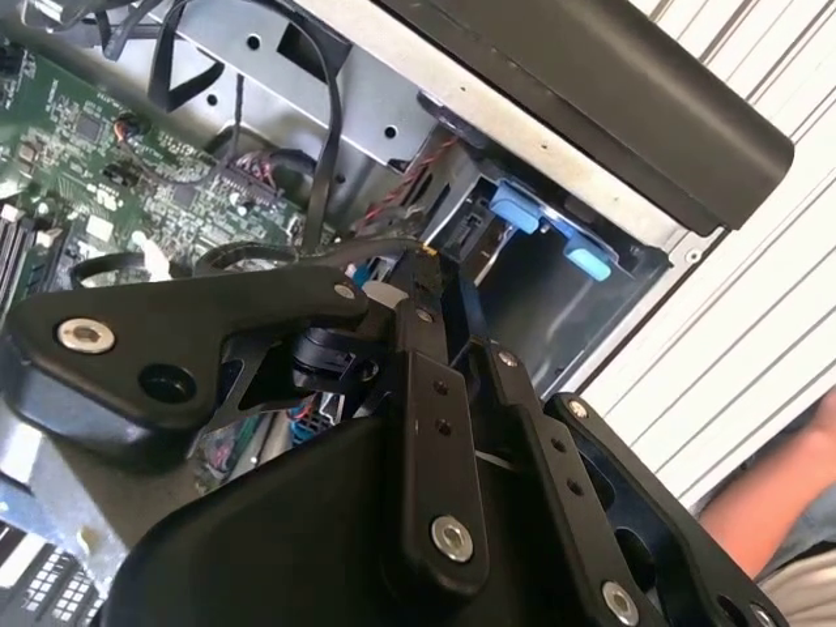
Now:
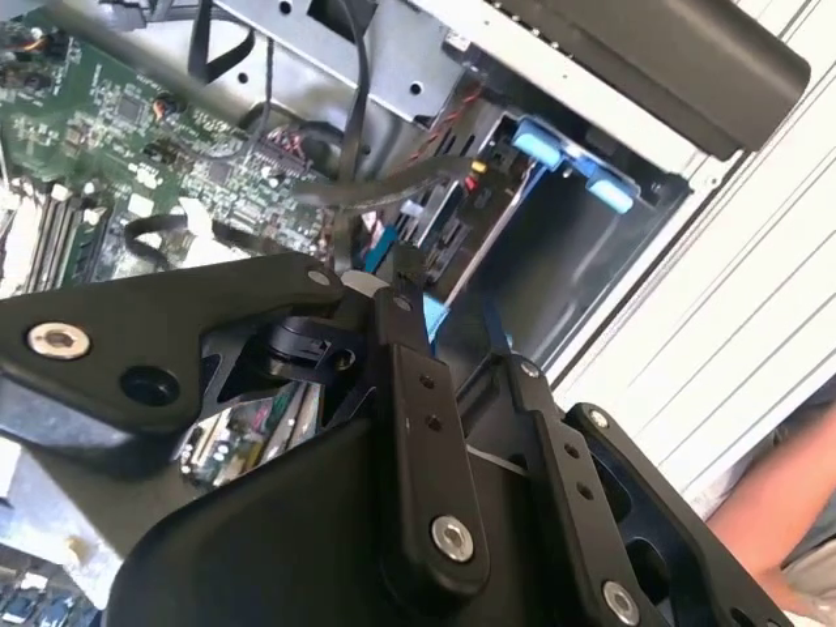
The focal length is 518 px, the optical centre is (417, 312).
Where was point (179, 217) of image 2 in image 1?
[136, 255]
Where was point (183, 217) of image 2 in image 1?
[140, 255]
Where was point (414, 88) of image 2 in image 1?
[389, 131]
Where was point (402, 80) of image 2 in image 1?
[377, 122]
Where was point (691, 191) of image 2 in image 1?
[671, 265]
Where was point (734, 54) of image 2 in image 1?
[719, 132]
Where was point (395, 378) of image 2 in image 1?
on the gripper
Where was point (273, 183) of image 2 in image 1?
[242, 211]
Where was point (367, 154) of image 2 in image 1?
[341, 183]
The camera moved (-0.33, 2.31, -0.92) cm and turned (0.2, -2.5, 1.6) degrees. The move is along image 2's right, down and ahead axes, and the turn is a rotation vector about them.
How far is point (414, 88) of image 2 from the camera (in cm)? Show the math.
In image 1: (389, 131)
Lens distortion: small
Without the rotation = (389, 131) rotated by (-0.2, 2.5, -1.6) degrees = (407, 134)
Disparity in y = 134 - 88 = 46 px
Pixels from centre = 134 - 312 = -178 px
Depth = (focal length * move down - pixels from centre * move ahead) / disparity = (518 * 2.31 - (-178) * (-0.92)) / 46 = (1196.58 - 163.76) / 46 = 1032.82 / 46 = 22.5 cm
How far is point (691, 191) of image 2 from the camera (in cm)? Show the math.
In image 1: (671, 265)
Lens distortion: small
Without the rotation = (671, 265) rotated by (-0.2, 2.5, -1.6) degrees = (698, 258)
Disparity in y = 258 - 191 = 67 px
Pixels from centre = 258 - 312 = -54 px
Depth = (focal length * move down - pixels from centre * move ahead) / disparity = (518 * 2.31 - (-54) * (-0.92)) / 67 = (1196.58 - 49.68) / 67 = 1146.9 / 67 = 17.1 cm
